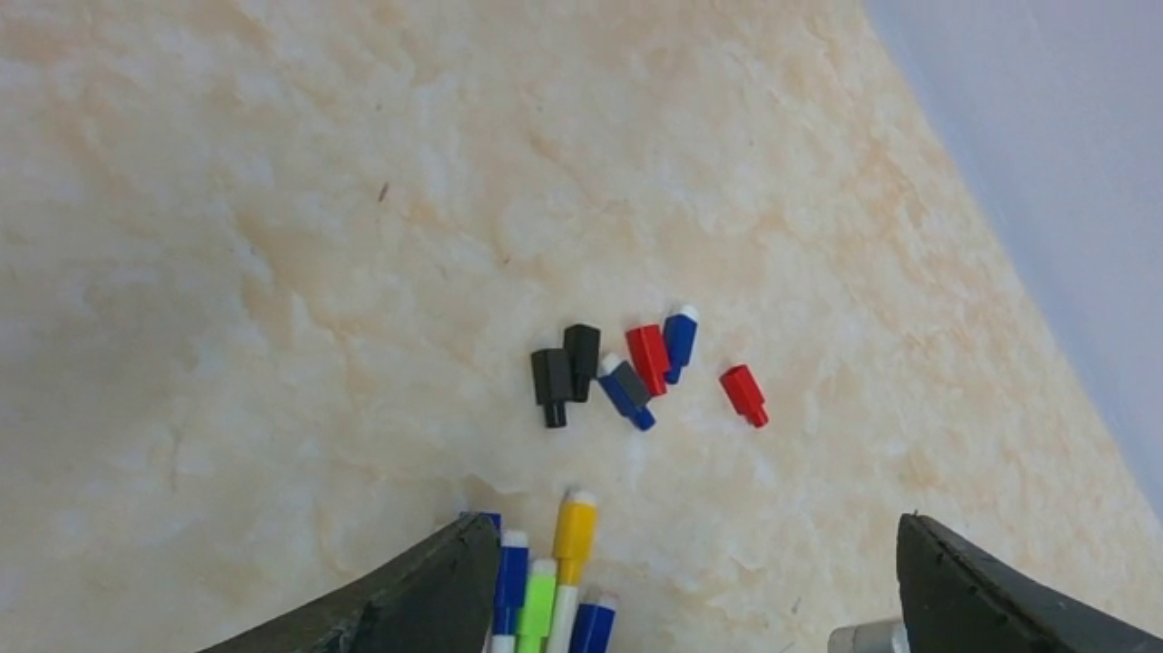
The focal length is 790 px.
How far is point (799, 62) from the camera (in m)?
0.493
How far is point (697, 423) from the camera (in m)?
0.400
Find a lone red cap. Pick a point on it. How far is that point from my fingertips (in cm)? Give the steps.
Where the fingertips would meet: pixel (695, 537), depth ≈ 14.9 cm
Lone red cap: pixel (742, 394), depth ≈ 41.3 cm
Forward = object depth - fingertip depth = 41.3 - 14.9 = 26.4 cm
Right of the fingertips ≈ 2.5 cm
Down from the fingertips ≈ -4.1 cm
Straight-line distance = sqrt(forward^2 + right^2 + down^2) = sqrt(26.4^2 + 2.5^2 + (-4.1)^2) = 26.8 cm
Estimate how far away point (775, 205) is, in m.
0.462
